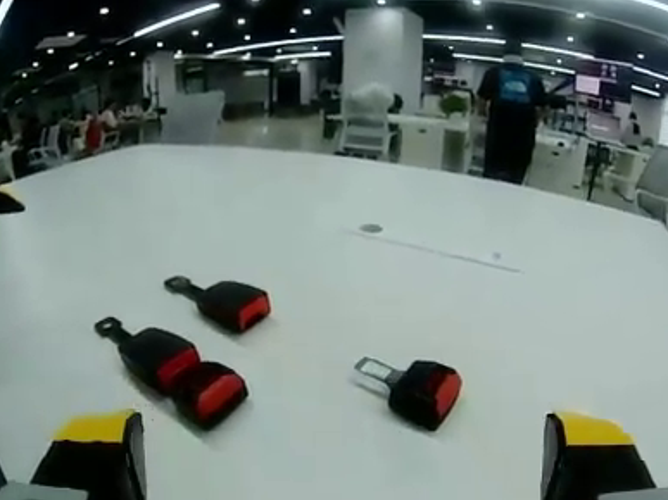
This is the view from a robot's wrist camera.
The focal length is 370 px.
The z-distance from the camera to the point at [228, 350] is 33.9 centimeters.
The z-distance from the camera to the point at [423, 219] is 72.5 centimeters.
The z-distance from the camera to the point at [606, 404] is 25.7 centimeters.
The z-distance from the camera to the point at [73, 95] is 472.4 centimeters.
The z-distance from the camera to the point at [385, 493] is 20.2 centimeters.
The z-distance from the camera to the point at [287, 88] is 624.6 centimeters.
